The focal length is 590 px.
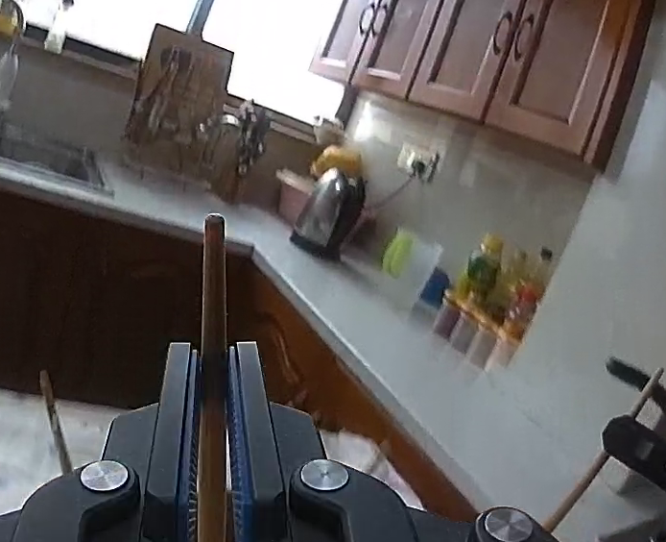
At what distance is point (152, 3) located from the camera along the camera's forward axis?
65.05 inches

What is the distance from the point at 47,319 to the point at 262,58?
1.240m

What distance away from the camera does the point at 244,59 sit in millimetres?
1982

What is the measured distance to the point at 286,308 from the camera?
1.287 metres

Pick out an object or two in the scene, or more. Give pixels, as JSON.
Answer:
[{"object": "wooden chopstick", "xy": [212, 321]}, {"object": "stick", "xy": [594, 469]}]

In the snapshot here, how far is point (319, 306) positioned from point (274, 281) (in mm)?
138

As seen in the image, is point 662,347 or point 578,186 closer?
point 662,347

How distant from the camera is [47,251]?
117.0 cm

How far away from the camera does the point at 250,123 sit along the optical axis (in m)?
1.854

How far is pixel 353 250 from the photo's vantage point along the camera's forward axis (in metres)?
1.919

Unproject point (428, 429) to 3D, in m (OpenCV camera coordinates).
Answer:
(0.155, 0.246, 0.911)

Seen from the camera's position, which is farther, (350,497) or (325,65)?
(325,65)

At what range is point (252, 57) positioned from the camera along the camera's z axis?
1999 millimetres

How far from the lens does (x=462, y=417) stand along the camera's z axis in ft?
3.307

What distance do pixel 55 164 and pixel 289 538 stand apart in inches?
62.57

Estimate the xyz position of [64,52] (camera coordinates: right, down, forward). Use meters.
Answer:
(-0.783, -0.648, 1.561)

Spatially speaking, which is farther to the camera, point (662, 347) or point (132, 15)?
point (132, 15)

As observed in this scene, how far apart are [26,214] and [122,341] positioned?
0.378 metres
